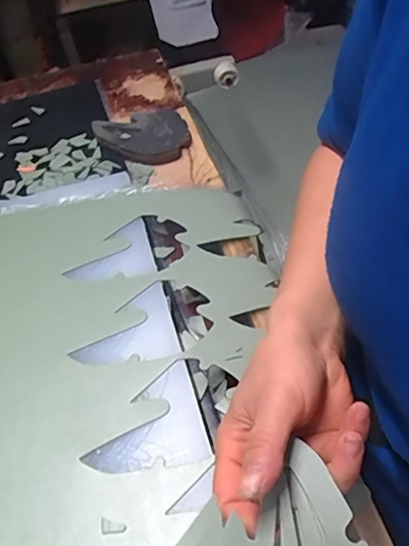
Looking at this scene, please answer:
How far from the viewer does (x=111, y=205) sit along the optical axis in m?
0.578

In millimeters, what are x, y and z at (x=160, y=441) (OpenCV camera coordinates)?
(-34, 130, 401)

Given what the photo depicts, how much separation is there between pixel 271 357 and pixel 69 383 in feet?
0.707

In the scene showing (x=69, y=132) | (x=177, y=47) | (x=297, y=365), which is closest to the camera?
(x=297, y=365)

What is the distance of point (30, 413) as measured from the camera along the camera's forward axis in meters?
0.424

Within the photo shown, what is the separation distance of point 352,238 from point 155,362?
23.0cm

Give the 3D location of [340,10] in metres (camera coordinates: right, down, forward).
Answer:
(0.560, -1.081, 2.118)

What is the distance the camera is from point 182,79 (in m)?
0.879

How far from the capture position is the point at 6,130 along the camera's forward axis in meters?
0.751

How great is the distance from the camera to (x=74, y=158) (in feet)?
2.321

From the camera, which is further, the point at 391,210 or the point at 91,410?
the point at 91,410

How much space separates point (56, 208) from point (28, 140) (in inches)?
8.39

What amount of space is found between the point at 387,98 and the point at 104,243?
1.150ft

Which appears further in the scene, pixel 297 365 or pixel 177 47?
pixel 177 47

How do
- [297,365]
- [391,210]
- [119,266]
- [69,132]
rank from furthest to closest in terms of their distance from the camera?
1. [69,132]
2. [119,266]
3. [297,365]
4. [391,210]

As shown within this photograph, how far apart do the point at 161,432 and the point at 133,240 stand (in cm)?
21.6

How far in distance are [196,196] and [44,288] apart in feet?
0.661

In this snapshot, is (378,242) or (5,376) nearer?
(378,242)

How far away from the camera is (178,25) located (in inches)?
56.79

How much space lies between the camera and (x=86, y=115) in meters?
0.764

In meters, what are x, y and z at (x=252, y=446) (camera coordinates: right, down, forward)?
(0.024, 0.085, 0.253)

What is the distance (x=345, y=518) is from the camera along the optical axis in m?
0.248

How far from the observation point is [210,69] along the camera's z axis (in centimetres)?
89.6
